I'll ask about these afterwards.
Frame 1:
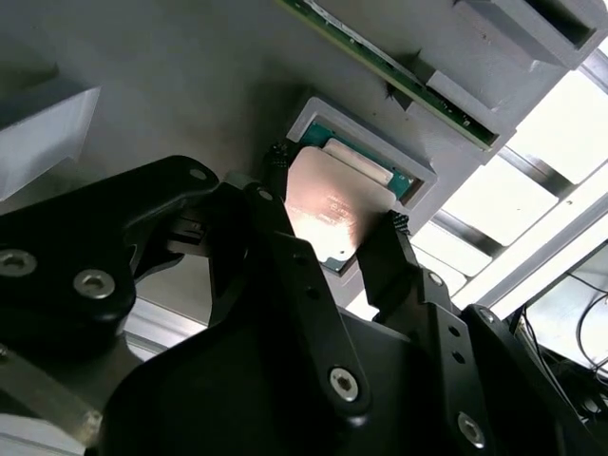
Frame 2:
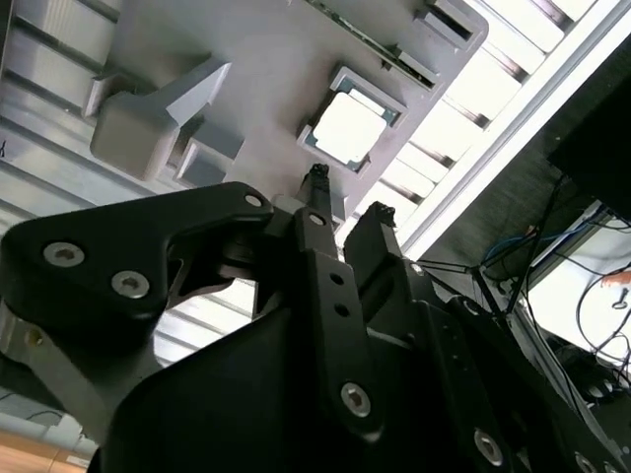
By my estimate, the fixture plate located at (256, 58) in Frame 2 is 27.3 cm from the camera.
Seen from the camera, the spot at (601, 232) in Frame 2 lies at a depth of 117.0 cm.
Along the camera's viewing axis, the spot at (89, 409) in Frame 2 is 6.2 cm out.
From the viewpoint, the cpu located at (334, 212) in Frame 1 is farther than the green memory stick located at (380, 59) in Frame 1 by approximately 3.3 cm.
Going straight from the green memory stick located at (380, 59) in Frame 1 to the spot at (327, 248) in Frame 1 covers 7.5 cm.
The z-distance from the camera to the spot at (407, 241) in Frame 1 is 13.8 cm.
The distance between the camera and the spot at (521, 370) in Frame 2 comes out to 9.7 cm.
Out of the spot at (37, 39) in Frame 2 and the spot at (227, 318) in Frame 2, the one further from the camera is the spot at (227, 318) in Frame 2.
